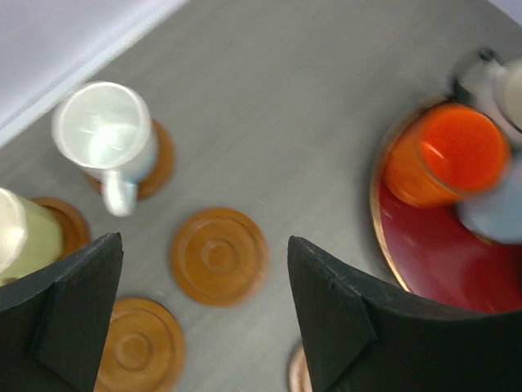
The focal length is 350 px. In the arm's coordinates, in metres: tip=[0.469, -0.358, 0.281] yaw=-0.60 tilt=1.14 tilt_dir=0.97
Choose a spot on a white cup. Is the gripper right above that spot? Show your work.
White cup: at (104, 131)
Spot straight below the gripper: (209, 273)
Error right in the picture ≈ -0.112 m
Error up in the picture ≈ 0.150 m
Picture right, in the arm's axes = (cos(yaw), sin(yaw)) = (cos(-0.60), sin(-0.60)) = (0.825, -0.565)
Picture up, in the arm's axes = (-sin(yaw), cos(yaw)) = (0.565, 0.825)
Move = error right * picture right + error up * picture up = -0.112 * (0.825, -0.565) + 0.150 * (0.565, 0.825) = (-0.008, 0.187) m
New position = tip + move = (0.469, -0.358) + (-0.008, 0.187) = (0.461, -0.171) m
Distance to move = sqrt((-0.008)^2 + 0.187^2) = 0.187 m
Lined up (within 0.02 m)? 0.187 >= 0.02, so no
